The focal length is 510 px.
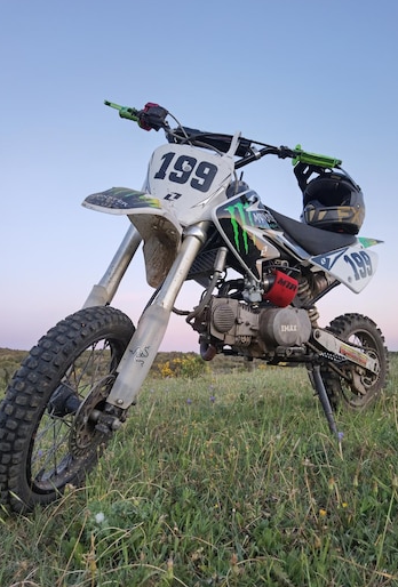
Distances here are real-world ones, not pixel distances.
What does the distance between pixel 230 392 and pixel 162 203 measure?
3.28 m

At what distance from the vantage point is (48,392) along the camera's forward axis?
6.68 ft

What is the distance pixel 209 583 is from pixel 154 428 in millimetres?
1884

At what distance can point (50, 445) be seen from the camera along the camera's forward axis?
8.20 ft

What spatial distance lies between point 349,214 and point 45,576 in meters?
3.26

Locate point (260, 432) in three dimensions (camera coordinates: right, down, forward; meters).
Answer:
(0.38, 0.86, 3.14)

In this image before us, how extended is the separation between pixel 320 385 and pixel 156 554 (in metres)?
2.08

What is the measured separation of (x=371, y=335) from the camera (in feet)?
14.5

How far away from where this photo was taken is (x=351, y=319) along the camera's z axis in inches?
167

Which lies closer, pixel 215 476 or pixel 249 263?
pixel 215 476

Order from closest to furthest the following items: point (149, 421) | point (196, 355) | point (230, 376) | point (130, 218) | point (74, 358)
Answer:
1. point (74, 358)
2. point (130, 218)
3. point (149, 421)
4. point (230, 376)
5. point (196, 355)

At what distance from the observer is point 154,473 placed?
2397mm

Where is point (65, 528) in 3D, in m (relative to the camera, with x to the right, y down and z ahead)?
(-0.48, 0.84, 1.79)

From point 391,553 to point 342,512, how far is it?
247 mm

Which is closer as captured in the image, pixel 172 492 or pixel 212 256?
pixel 172 492

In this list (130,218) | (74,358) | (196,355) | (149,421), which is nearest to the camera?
(74,358)

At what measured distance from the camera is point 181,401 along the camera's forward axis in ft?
15.4

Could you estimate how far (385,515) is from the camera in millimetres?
1855

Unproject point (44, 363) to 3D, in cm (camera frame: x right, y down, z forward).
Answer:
(-63, 28, 205)

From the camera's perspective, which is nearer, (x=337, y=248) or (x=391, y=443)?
(x=391, y=443)

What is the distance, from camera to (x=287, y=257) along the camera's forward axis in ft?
11.4

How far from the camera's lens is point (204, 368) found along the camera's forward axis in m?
9.84

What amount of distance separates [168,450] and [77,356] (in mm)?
1003
